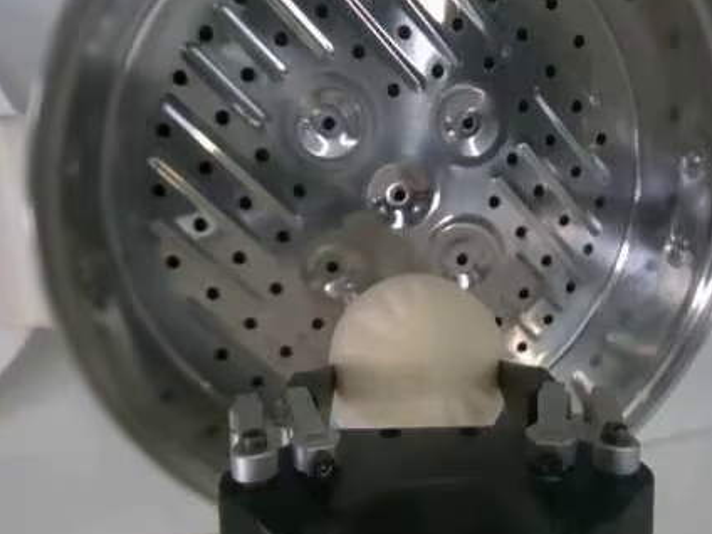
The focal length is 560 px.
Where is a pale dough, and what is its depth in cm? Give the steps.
Pixel: (418, 351)
Edge pixels: (331, 350), (504, 350)
Size in pixels = 504 - 331 = 173 px
Actual size ≈ 7.3 cm
Depth = focal length · actual size / size in pixels = 560 · 7.3 / 173 = 23.6 cm
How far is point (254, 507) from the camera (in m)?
0.131
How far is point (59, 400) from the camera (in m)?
0.420
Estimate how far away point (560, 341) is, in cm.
32.4
